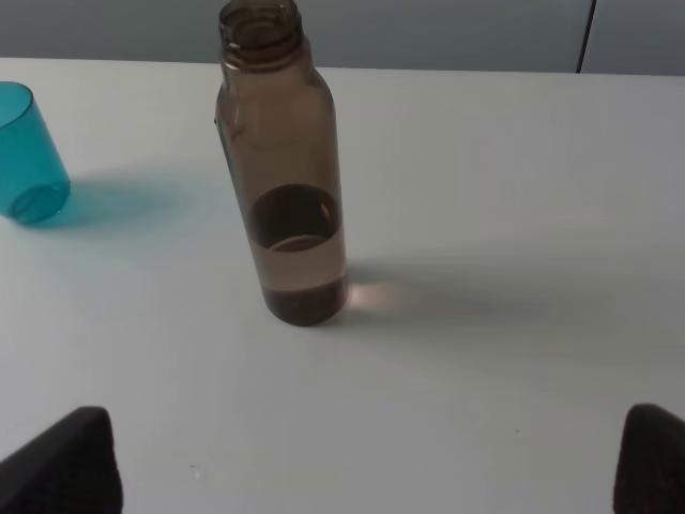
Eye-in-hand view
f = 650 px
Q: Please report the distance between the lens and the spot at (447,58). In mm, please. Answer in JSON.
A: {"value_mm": 772}
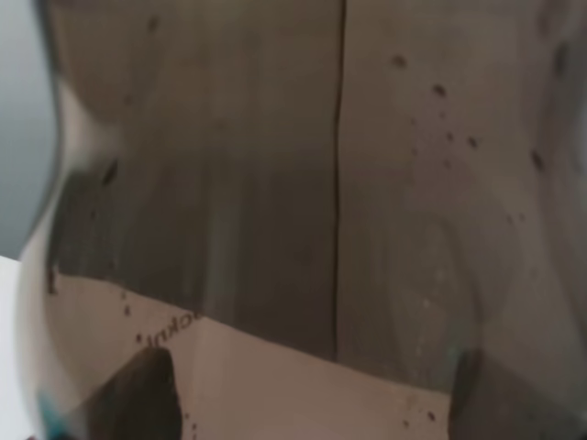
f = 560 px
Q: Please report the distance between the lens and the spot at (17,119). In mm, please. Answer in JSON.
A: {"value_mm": 421}
